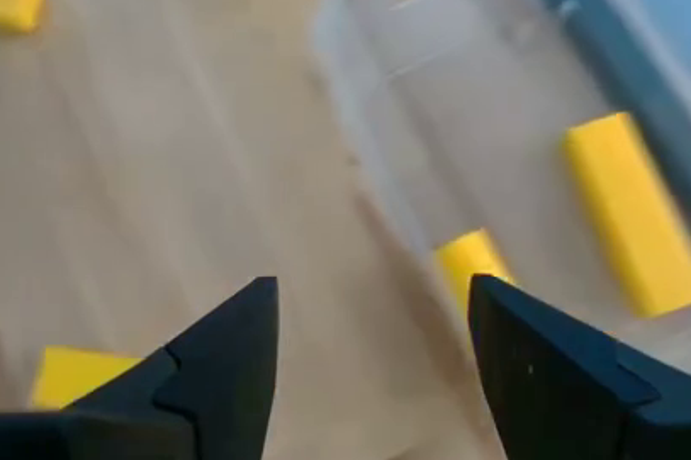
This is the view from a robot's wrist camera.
To grab the yellow bar located at (466, 258), do I steer left or right? Tell me briefly. Right, that's it.
How far must the fingertips go to be at the yellow block located at (651, 252)? Tell me briefly. Around 18.6cm to the yellow block located at (651, 252).
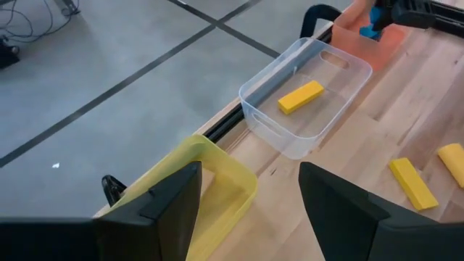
To grab the yellow bar located at (452, 151), do I steer left or right? Tell me briefly. Right, that's it.
How far must the fingertips go to be at the yellow block located at (423, 199)? Tell me briefly. Around 33.6cm to the yellow block located at (423, 199).
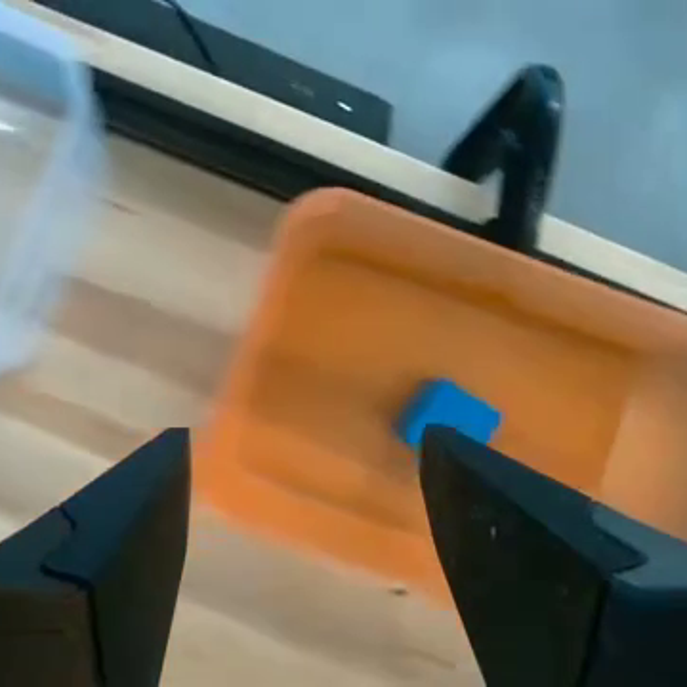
To grab the small blue cube located at (443, 403), do I steer left or right? Tell me briefly. Right, that's it.
